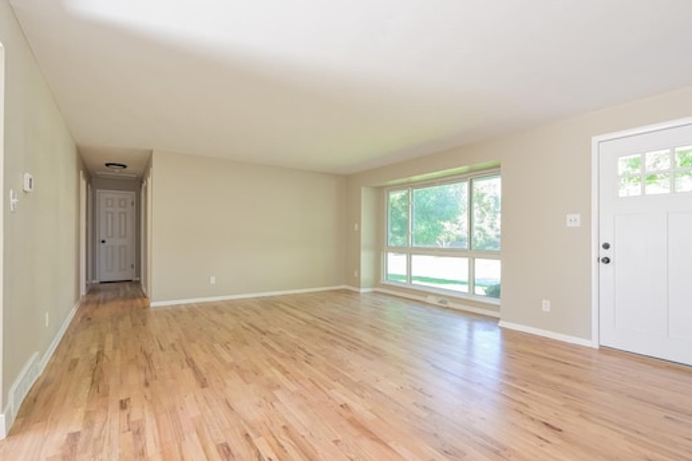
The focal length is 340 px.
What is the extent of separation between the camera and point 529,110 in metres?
3.35

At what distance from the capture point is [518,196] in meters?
4.02

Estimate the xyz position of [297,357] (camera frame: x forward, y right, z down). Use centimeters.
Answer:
(311, -42, 114)

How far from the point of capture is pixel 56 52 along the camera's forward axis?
8.55 ft

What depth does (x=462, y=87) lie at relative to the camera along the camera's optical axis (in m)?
2.88

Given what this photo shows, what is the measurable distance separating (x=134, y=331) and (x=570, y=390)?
431 centimetres

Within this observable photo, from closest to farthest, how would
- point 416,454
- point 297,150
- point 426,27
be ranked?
point 416,454 → point 426,27 → point 297,150

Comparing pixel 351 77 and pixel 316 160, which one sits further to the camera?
pixel 316 160

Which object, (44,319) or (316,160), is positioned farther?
(316,160)

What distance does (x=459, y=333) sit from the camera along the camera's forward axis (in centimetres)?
384

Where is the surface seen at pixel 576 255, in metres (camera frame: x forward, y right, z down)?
(3.44, 2.42, 0.26)

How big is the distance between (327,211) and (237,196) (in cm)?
179

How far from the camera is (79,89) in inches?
127

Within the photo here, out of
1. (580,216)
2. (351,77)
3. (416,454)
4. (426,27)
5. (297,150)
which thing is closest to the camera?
(416,454)

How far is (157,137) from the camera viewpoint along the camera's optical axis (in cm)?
473

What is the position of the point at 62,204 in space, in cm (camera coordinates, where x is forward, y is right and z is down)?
(396, -304, -28)

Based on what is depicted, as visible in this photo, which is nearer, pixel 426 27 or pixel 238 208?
pixel 426 27

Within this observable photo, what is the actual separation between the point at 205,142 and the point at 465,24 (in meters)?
3.94

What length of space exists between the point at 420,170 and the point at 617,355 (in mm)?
3475

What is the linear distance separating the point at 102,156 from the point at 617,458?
7.30 meters

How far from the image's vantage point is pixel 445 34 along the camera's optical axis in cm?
213

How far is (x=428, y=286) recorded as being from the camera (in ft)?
19.4

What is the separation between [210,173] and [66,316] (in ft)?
9.04
